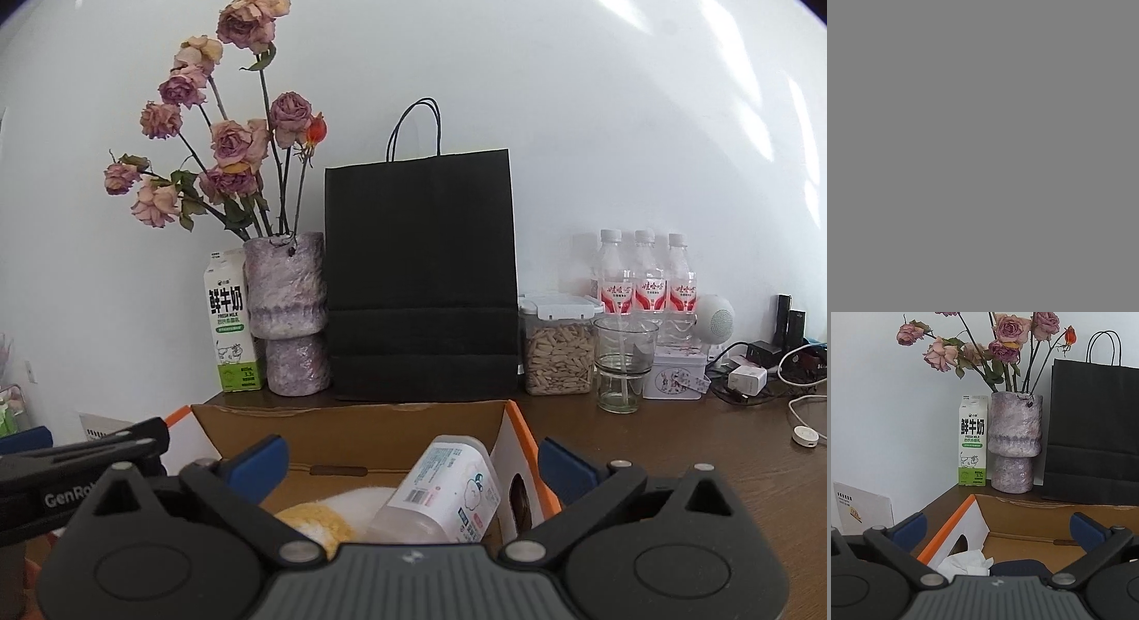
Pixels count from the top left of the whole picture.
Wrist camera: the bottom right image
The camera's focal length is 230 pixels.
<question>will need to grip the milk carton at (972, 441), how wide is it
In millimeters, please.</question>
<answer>Roughly 72 mm.</answer>
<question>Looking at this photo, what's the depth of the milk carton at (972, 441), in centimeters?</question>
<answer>Depth: 56.8 cm.</answer>
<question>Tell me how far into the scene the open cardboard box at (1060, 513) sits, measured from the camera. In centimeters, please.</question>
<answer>33.0 cm, roughly.</answer>
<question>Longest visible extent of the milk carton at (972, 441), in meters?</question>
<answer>0.238 m, roughly.</answer>
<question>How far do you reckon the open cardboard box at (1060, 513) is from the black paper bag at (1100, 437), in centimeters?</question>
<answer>Looks like 23.5 cm.</answer>
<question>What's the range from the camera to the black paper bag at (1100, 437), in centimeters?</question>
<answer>47.2 cm from the camera.</answer>
